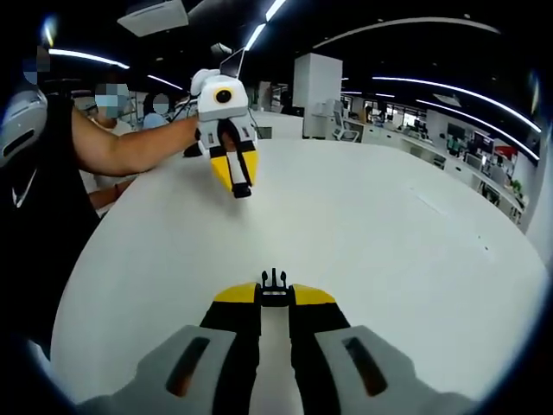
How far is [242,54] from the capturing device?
0.596 m

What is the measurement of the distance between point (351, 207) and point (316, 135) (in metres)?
4.675

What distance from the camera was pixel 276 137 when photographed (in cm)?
208.0

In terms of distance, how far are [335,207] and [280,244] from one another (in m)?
0.112

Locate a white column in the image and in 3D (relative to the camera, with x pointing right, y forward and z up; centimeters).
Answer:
(314,82), at (100.8, 384.9, 321.6)

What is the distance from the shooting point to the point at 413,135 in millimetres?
3393

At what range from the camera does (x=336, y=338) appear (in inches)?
2.10

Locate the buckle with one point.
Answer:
(274, 284)

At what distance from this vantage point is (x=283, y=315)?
4.79 inches

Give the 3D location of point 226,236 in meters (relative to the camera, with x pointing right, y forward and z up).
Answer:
(-0.054, 0.196, -0.032)

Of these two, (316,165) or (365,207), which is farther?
(316,165)

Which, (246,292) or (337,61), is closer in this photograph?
(246,292)

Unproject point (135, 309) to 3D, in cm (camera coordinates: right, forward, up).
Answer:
(-11.9, 10.2, -8.7)

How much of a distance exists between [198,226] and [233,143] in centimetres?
14.4

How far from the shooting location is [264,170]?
374 mm

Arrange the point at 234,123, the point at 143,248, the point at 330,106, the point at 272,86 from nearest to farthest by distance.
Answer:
the point at 143,248
the point at 234,123
the point at 330,106
the point at 272,86

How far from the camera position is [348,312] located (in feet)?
0.394

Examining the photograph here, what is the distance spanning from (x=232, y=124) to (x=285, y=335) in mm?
274

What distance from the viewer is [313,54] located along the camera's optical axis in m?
3.430
